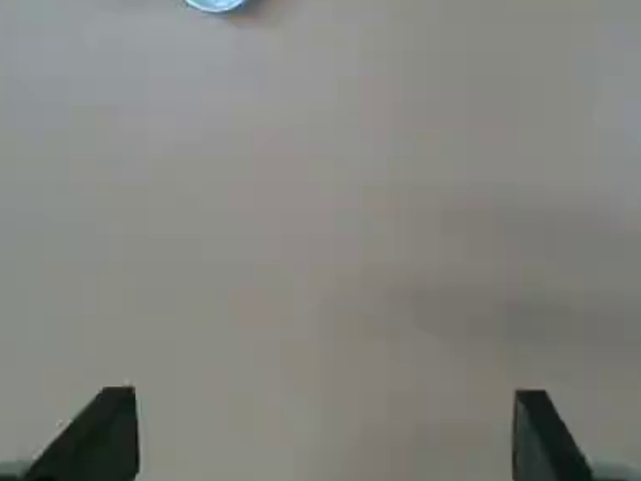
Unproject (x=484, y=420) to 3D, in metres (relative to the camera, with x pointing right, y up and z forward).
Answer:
(0.165, -0.180, 0.647)

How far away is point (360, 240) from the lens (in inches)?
24.36

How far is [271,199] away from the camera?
616mm

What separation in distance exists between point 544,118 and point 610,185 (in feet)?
0.304

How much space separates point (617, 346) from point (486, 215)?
0.614ft

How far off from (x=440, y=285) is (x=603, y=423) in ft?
0.726

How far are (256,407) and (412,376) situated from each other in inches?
6.21

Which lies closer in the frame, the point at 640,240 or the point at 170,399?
the point at 640,240

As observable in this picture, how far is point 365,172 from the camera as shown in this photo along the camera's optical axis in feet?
1.989

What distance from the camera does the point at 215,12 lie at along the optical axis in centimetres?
58.6

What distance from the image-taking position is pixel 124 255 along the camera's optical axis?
634 millimetres

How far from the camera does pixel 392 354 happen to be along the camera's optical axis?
2.097 feet

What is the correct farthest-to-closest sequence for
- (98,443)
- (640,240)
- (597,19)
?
(640,240), (597,19), (98,443)

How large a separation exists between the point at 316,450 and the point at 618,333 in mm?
323

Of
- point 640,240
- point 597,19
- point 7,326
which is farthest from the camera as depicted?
point 7,326

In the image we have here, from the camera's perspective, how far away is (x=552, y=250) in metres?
0.611

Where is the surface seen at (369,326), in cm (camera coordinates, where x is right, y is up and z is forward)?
(4.8, -8.3, 63.5)

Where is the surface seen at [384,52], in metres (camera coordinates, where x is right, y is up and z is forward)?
(0.059, 0.176, 0.584)

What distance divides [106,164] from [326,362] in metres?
0.285

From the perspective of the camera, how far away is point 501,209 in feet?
1.989

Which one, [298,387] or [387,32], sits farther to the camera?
[298,387]

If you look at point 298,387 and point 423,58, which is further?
point 298,387

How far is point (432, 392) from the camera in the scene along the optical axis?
0.645 meters
